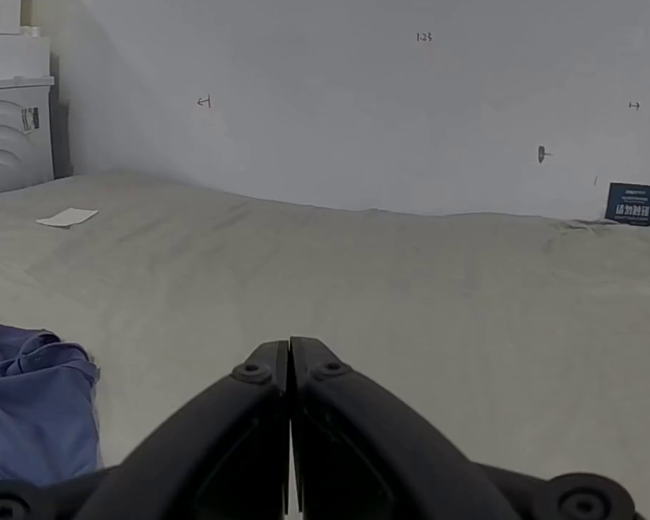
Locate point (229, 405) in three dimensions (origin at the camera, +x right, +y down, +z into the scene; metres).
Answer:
(-0.019, 0.030, 0.080)

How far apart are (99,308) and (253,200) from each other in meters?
0.631

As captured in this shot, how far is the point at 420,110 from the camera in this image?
995 millimetres

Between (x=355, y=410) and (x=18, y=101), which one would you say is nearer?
(x=355, y=410)

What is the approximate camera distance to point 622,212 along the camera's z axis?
0.961 m

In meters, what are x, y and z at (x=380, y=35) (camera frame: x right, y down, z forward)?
(0.153, -0.572, 0.943)

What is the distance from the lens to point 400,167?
106.6 cm

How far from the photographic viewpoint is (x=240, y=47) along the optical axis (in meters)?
1.040

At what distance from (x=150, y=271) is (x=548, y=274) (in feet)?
2.272

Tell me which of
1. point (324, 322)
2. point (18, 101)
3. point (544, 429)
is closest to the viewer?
point (544, 429)

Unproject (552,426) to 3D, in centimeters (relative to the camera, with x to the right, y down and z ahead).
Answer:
(23.1, 18.2, 36.8)

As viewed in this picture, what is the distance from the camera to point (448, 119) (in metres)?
0.988

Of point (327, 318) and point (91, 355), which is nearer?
point (91, 355)

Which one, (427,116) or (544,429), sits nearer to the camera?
(544,429)

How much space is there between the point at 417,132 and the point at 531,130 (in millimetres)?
307

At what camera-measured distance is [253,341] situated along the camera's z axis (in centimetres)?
50.0

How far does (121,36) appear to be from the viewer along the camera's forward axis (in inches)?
43.72

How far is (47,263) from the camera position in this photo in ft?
1.971

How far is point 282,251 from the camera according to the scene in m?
0.772

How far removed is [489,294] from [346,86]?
2.223ft

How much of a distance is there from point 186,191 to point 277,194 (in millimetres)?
265

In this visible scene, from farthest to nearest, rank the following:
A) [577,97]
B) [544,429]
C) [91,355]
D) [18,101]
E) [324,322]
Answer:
[18,101] > [577,97] > [324,322] > [91,355] > [544,429]

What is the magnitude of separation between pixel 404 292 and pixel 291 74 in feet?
2.353
